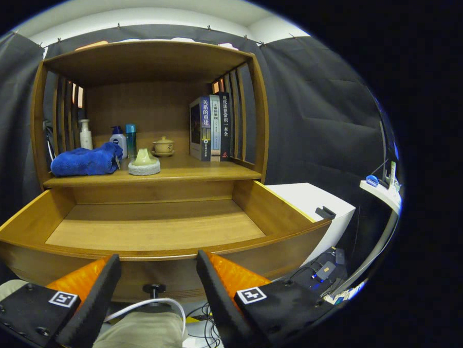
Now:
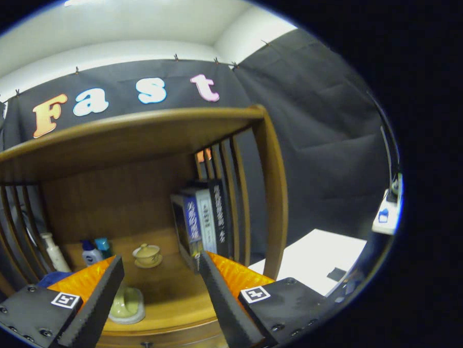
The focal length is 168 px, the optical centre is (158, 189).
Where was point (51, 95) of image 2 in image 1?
[92, 41]
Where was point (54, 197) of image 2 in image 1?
[96, 99]
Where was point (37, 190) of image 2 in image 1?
[83, 92]
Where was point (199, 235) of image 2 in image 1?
[209, 123]
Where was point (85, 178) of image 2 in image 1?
[126, 87]
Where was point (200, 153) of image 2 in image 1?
[216, 83]
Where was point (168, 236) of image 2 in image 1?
[182, 136]
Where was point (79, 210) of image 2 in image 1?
[115, 109]
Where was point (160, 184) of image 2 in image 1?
[183, 99]
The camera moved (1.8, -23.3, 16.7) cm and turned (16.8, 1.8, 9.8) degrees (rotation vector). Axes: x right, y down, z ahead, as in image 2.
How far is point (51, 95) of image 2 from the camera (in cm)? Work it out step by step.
Match in image 1: (92, 41)
Lens distortion: too large to triangulate
Estimated depth ≈ 79.6 cm
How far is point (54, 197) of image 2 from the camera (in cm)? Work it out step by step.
Match in image 1: (96, 99)
Lens distortion: too large to triangulate
Estimated depth ≈ 50.4 cm
